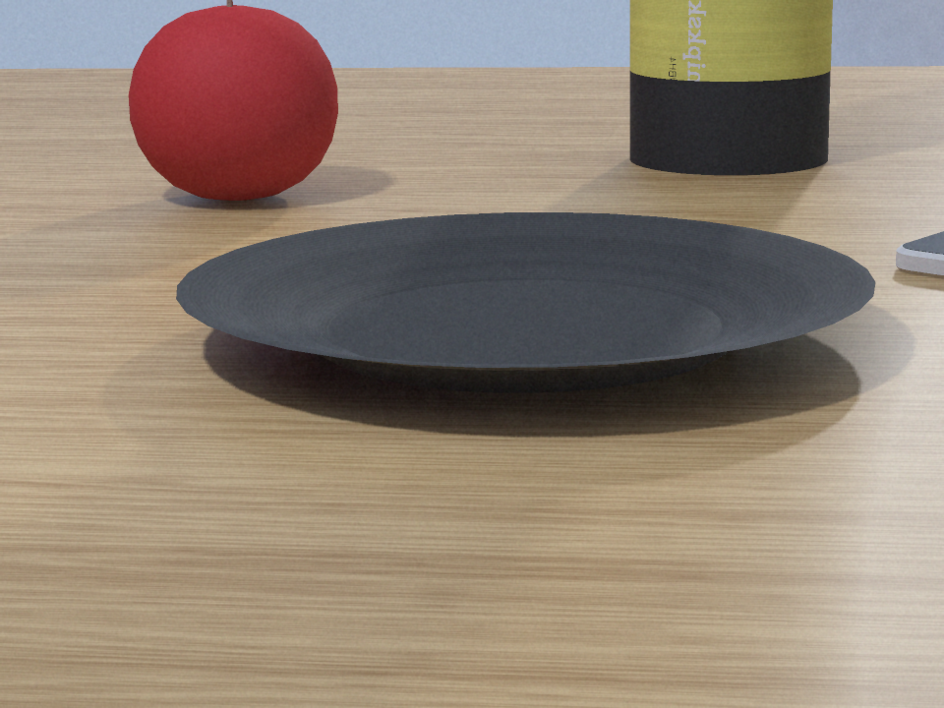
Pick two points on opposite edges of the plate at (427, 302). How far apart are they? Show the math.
Physical span ≈ 19.1 cm
Edges: (179, 302), (865, 302)
Span in pixels = 865 - 179 = 686 px
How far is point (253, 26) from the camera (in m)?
0.789
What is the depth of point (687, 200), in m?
0.807
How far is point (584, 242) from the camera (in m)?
0.669
